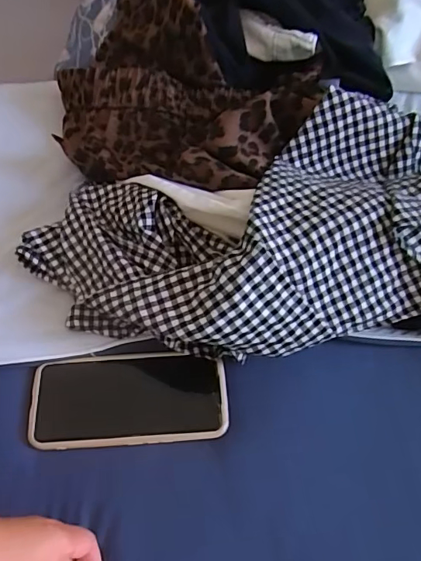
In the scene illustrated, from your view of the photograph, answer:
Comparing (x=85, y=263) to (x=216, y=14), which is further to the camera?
(x=216, y=14)

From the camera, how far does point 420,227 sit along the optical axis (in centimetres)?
39.2

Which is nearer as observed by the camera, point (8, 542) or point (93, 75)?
point (8, 542)

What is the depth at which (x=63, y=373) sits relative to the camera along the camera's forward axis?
420 mm

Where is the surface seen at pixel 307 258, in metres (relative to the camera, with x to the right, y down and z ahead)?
(0.076, -0.016, 0.374)

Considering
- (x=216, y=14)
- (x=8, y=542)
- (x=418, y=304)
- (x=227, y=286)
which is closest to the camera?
(x=8, y=542)

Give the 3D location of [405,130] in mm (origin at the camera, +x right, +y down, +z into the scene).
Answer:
(183, -139, 458)

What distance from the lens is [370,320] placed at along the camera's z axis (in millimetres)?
399

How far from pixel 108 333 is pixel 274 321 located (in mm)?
156

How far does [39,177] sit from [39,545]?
0.39m

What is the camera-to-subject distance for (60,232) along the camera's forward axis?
45.2cm

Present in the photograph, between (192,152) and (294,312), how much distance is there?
0.595ft

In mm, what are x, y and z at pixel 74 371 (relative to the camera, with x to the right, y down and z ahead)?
(-125, 85, 422)

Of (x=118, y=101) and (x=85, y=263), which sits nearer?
(x=85, y=263)

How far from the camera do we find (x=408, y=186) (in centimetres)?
42.2

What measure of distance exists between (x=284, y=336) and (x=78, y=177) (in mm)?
300

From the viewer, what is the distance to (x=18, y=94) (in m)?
0.61

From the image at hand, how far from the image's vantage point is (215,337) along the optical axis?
1.209 ft

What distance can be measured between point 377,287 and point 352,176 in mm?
129

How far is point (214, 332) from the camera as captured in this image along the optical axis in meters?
0.37

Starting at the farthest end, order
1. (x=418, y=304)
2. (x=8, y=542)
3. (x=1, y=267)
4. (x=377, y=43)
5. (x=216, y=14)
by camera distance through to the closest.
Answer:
1. (x=377, y=43)
2. (x=216, y=14)
3. (x=1, y=267)
4. (x=418, y=304)
5. (x=8, y=542)

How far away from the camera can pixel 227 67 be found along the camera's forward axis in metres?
0.54

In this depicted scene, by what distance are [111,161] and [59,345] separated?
0.638 ft
